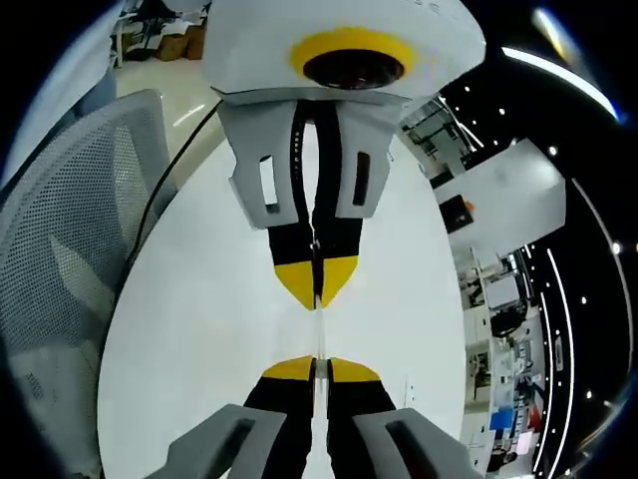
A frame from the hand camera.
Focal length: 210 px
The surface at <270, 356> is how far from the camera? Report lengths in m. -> The distance from the camera to the surface at <270, 356> comes out to 0.262m.
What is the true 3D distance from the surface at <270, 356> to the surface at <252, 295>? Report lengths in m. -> The surface at <270, 356> and the surface at <252, 295> are 0.089m apart.
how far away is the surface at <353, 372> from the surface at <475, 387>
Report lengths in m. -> Taking depth into account, the surface at <475, 387> and the surface at <353, 372> are 4.504m apart.
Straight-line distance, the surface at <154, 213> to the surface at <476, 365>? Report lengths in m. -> The Euclidean distance from the surface at <154, 213> to the surface at <476, 365> measures 4.555m.
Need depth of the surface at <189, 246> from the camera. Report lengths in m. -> The scene depth at the surface at <189, 246> is 0.244m.
